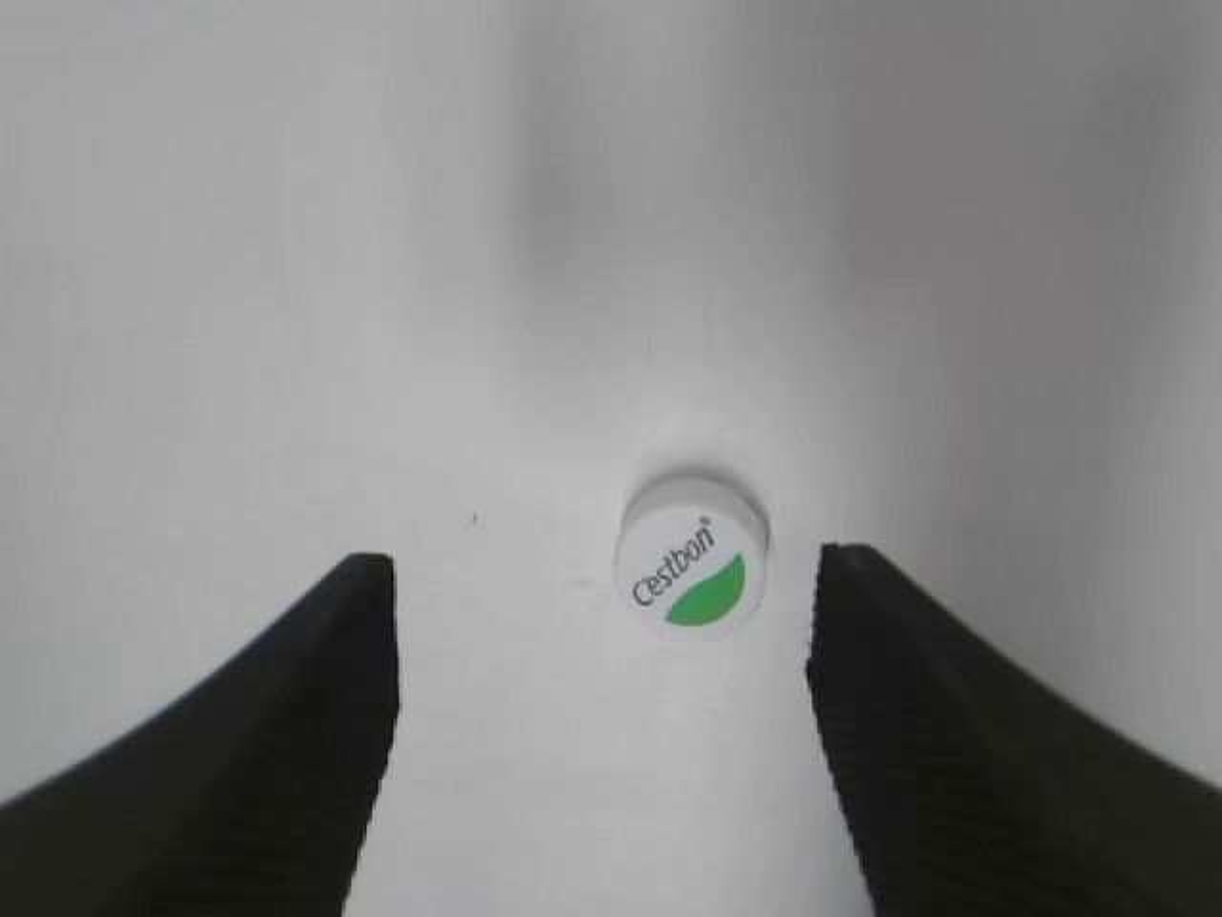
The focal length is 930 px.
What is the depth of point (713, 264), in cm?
18.1
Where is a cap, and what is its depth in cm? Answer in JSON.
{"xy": [692, 554], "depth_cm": 18.7}
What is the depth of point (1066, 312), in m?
0.175
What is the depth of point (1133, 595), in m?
0.189
